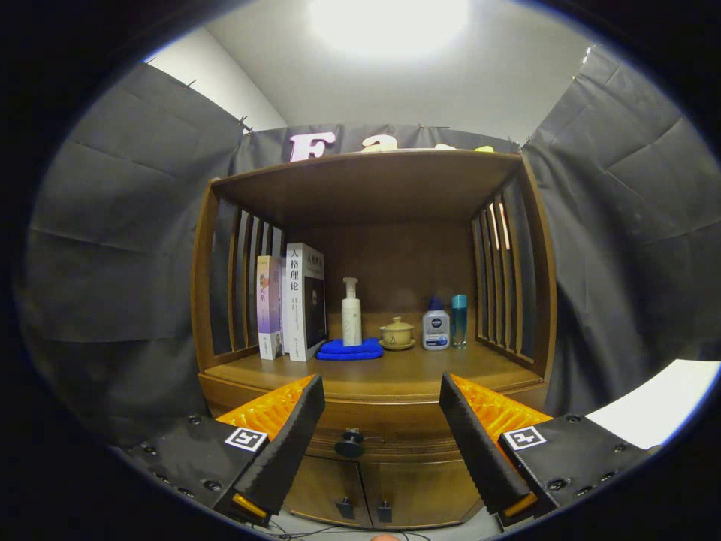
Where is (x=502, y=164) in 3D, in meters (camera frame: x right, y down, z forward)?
(0.226, -0.205, 0.319)

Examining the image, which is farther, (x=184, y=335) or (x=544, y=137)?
(x=544, y=137)

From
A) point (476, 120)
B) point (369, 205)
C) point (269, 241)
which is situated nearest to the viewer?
point (369, 205)

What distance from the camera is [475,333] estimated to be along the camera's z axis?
0.575 m

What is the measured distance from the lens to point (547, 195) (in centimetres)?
101.8

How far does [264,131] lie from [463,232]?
157.5 centimetres

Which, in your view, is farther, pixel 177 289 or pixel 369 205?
pixel 177 289

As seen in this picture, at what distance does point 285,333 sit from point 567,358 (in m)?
1.081

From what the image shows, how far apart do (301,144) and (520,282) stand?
60.80 inches

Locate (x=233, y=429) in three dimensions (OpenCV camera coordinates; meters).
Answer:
(-0.053, 0.070, 0.067)

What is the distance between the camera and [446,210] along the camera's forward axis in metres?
0.553

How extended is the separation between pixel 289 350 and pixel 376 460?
290mm

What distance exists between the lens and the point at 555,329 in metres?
0.238

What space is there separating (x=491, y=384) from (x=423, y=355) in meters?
0.209

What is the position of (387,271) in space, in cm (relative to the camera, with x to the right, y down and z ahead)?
(7.1, 0.3, 65.5)

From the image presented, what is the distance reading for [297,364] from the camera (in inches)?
17.12

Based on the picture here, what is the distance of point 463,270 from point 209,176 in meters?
1.268

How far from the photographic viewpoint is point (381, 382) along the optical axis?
339 millimetres

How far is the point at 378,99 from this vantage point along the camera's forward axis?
216.0 centimetres

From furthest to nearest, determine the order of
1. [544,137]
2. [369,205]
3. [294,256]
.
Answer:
[544,137], [369,205], [294,256]

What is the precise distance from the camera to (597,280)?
2.111 ft

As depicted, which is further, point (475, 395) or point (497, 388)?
point (497, 388)

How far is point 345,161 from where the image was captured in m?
0.355
